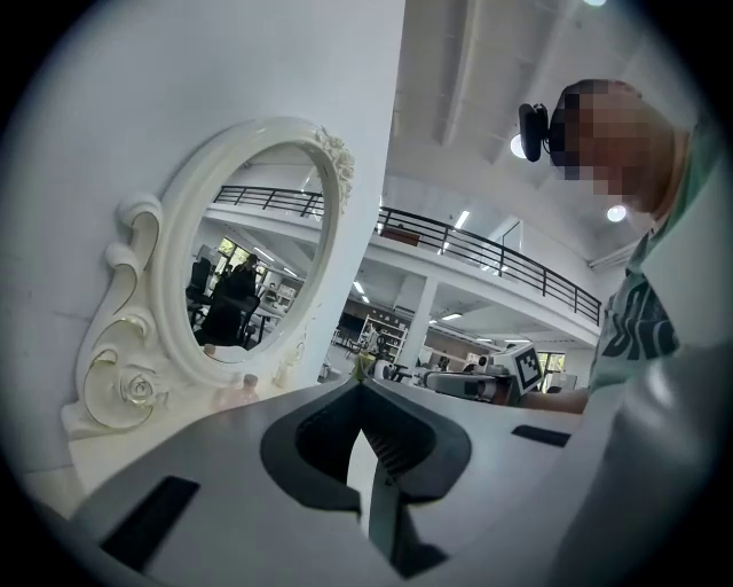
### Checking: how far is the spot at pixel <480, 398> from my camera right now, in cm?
20.5 centimeters

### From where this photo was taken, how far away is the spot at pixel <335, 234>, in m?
0.591 meters

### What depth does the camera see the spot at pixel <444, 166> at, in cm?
345.5 centimeters

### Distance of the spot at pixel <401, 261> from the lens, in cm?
307.7 centimeters

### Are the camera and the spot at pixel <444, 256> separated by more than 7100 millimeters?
no

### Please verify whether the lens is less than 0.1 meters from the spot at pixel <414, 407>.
yes

